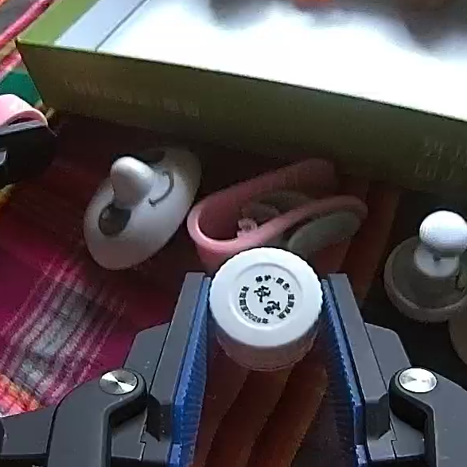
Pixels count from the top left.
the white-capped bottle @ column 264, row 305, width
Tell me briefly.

For the white-capped bottle @ column 264, row 305, the width is 2.6 cm.

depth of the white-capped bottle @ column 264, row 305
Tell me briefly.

In this image, the depth of the white-capped bottle @ column 264, row 305 is roughly 10.9 cm.

